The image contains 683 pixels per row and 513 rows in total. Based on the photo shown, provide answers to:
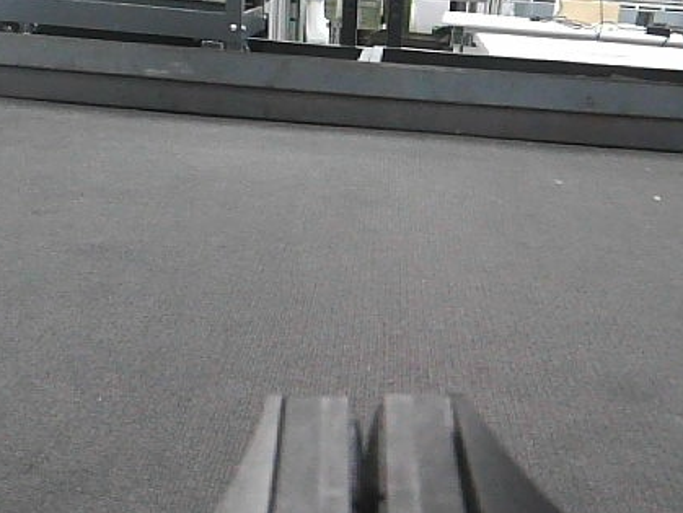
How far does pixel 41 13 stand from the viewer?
64.59 inches

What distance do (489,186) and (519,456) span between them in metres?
0.441

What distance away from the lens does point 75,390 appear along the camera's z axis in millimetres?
404

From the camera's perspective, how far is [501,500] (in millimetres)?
89

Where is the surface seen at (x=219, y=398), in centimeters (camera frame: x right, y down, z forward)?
(-6.0, 7.0, 40.3)

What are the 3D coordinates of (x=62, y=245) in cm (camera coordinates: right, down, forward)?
(-19.8, -0.8, 58.3)

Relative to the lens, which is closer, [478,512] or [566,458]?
[478,512]

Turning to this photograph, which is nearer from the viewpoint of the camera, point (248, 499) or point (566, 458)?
point (248, 499)

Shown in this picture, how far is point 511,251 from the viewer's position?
24.42 inches

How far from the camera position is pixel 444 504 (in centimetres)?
9.5

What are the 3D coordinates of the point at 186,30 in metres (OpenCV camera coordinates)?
(-0.315, -0.463, 1.646)

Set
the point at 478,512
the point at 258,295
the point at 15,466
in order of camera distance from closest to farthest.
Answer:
the point at 478,512 < the point at 15,466 < the point at 258,295

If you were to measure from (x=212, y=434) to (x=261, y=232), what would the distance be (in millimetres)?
278

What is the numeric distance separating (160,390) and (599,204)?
488mm

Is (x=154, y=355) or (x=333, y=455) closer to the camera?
(x=333, y=455)

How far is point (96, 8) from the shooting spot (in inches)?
64.55

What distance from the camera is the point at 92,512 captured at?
32.1 cm

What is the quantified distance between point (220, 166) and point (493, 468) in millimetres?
718

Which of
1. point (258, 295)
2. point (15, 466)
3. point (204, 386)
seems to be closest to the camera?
point (15, 466)

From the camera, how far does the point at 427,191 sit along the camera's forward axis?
75.7 centimetres

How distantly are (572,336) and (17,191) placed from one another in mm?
468

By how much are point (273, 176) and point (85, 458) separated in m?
0.453

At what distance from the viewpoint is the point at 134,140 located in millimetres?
858
